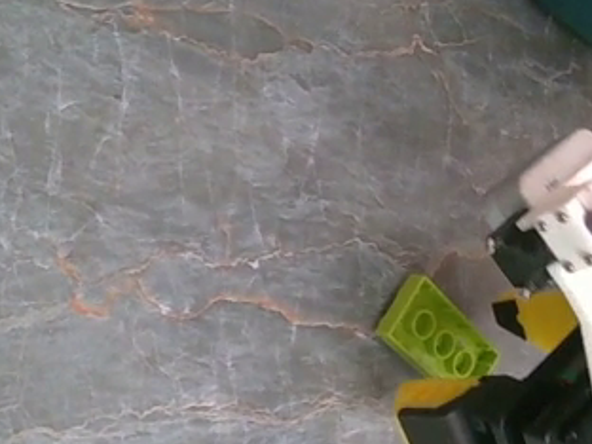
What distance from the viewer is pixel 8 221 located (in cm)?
24.2

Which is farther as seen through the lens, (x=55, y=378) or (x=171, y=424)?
(x=171, y=424)

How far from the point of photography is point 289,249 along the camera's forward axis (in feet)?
0.98

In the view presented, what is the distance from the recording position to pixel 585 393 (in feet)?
0.77

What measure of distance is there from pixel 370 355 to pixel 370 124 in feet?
0.32

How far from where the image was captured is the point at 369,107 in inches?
12.47

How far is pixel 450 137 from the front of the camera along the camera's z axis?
34.2 cm

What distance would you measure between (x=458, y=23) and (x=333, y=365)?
0.16 m

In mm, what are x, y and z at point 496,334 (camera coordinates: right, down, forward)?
(99, 56, 363)

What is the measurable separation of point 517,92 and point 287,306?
161 mm

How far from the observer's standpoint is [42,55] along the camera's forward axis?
0.809 ft

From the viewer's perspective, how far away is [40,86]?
0.25 metres

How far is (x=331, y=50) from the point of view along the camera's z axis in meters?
0.30

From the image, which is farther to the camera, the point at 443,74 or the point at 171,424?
the point at 443,74

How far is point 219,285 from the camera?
0.28m

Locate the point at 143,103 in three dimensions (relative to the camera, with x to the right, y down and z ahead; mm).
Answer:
(-52, -40, 265)

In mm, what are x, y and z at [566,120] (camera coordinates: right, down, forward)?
(139, -52, 385)

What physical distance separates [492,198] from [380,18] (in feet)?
0.38

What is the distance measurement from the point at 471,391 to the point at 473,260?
105mm

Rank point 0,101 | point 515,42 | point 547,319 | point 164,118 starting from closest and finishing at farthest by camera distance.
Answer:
point 0,101 < point 164,118 < point 547,319 < point 515,42

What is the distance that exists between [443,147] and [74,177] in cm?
16.6

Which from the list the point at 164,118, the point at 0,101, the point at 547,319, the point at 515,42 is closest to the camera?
the point at 0,101
